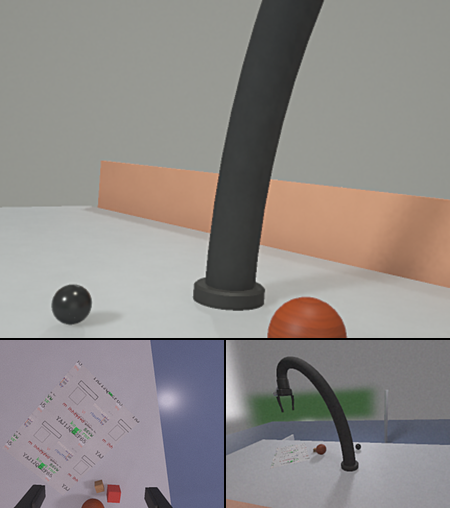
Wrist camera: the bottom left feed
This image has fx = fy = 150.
The distance from the camera to the block near (99, 486) comes out to 405 millimetres.
Straight-line distance, the point at (185, 383) to the block near (99, 486): 1032 millimetres.
The depth at the point at (216, 435) is 1271 millimetres.
Between the point at (47, 488) and the point at (157, 353), the one that comes first in depth is the point at (47, 488).
Looking through the camera, the point at (82, 431) is about 389 millimetres away.
From the lens, the point at (198, 474) is about 1336 millimetres away.
Between the point at (211, 491) and the point at (185, 383), the greater distance from the camera belongs to the point at (211, 491).
